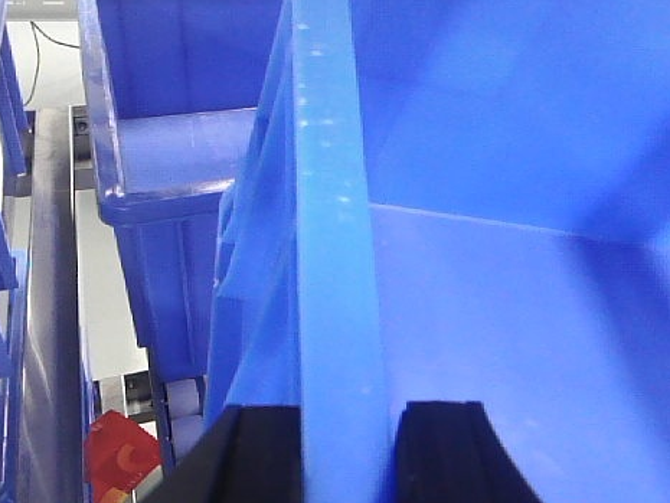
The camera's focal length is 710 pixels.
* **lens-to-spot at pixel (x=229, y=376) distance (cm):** 26.7
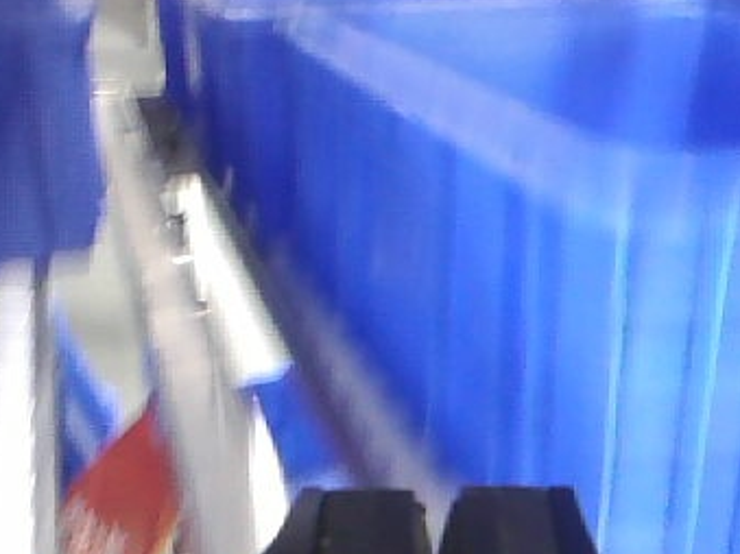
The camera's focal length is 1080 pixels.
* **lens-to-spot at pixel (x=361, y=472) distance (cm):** 48.1
